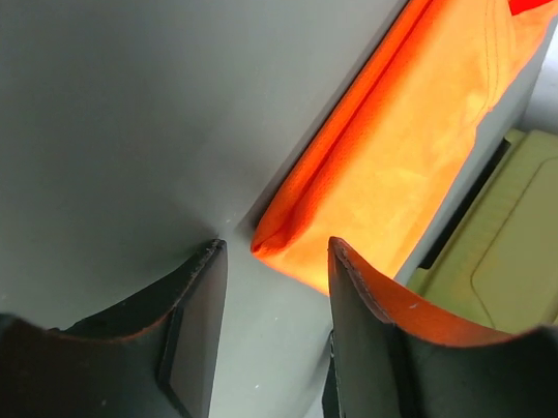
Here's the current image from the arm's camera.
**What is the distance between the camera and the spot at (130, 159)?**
4.0 in

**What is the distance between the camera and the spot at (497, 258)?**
20.7 in

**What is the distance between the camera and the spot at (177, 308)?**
3.3 in

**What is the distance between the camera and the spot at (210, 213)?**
5.5 in

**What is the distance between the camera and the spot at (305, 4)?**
4.8 in

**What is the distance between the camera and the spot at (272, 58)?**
4.9 in

